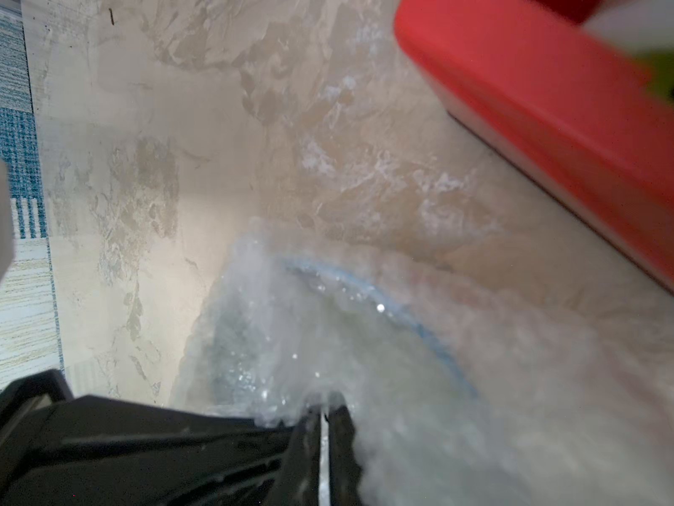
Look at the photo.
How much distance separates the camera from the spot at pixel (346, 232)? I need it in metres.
0.151 m or so.
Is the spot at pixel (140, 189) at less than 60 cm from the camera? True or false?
True.
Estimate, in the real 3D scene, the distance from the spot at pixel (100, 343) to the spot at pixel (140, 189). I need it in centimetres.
Close to 25.2 cm.
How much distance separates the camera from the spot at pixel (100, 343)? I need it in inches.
About 15.0 in from the camera.
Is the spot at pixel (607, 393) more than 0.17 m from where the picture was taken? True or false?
False.
